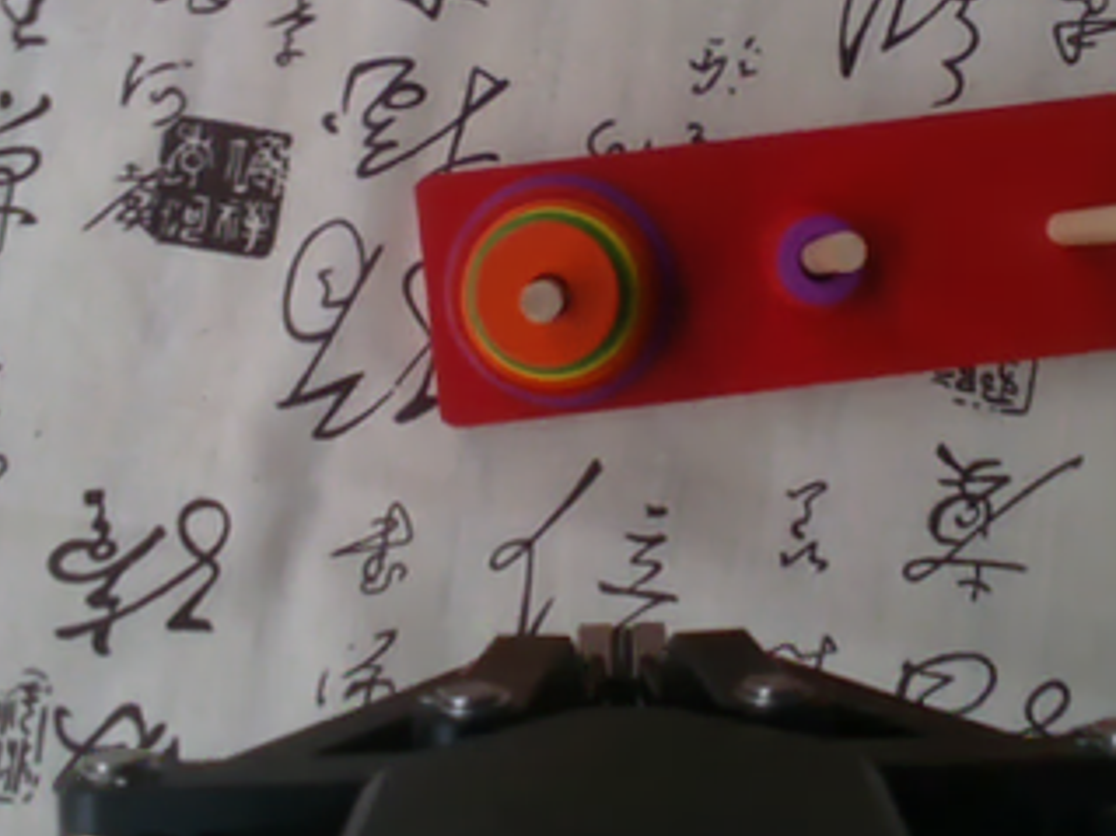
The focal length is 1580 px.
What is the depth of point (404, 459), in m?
0.370
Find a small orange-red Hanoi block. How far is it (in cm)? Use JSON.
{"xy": [627, 295], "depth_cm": 33.1}
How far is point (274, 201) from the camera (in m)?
0.372
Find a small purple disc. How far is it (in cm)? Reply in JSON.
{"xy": [816, 288], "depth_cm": 34.6}
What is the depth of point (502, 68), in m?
0.374
